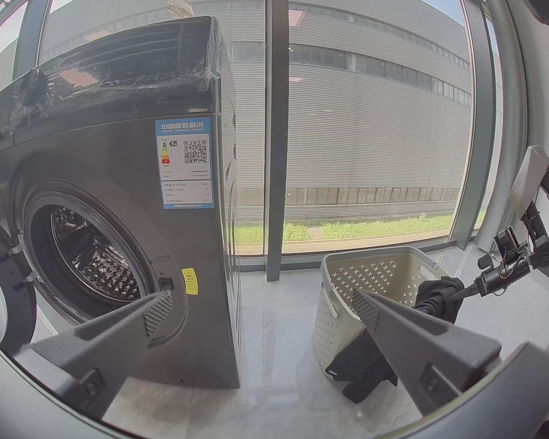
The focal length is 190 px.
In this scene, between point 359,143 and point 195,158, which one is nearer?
point 195,158

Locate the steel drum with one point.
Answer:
(91, 256)

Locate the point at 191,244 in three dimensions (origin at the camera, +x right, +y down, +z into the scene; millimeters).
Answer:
(-113, 37, 253)

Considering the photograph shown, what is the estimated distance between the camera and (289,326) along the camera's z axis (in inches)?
28.98

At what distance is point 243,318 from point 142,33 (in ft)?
2.92

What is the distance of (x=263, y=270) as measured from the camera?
104.0 centimetres

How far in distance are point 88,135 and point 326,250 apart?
113.6 cm

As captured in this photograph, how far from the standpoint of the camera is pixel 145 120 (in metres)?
0.17

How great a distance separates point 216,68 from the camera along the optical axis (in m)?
0.17

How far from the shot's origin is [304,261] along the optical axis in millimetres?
1065

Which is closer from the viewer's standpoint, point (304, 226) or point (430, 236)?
point (304, 226)

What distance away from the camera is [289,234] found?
3.408 ft

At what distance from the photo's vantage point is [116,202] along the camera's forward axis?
0.22m

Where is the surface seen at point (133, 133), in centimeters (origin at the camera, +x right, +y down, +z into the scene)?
(-16.8, -10.0, 17.9)

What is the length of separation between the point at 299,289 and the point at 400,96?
1109 millimetres

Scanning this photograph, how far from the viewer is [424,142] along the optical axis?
911mm

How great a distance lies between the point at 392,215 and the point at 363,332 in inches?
36.25

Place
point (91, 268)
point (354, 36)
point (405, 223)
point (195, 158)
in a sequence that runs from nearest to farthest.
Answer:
point (195, 158) → point (91, 268) → point (354, 36) → point (405, 223)
